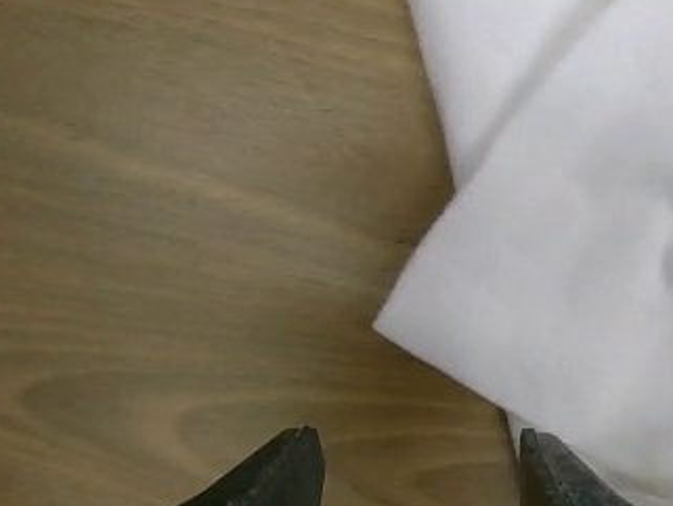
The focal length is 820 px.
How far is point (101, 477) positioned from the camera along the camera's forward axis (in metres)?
0.195

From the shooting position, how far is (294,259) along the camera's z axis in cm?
18.8

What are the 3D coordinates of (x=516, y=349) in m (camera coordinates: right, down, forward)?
(0.040, 0.021, 0.178)

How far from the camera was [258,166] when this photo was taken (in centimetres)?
18.7

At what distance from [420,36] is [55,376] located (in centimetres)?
11.1

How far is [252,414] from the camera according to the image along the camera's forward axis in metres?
0.191

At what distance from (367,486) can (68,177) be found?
0.096 m

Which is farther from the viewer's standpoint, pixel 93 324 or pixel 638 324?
pixel 93 324

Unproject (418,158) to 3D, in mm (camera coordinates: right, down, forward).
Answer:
(18, -21, 184)

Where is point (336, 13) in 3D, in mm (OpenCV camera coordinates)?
(1, -50, 184)

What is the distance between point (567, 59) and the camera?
0.585 ft

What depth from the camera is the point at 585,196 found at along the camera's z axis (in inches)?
7.04

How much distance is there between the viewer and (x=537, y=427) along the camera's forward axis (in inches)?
7.07

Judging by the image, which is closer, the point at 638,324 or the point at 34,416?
the point at 638,324

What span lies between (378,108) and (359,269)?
35mm

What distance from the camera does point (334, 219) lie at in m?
0.187

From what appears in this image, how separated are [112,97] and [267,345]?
0.063 metres

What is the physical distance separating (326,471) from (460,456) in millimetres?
32

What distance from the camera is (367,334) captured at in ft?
0.615
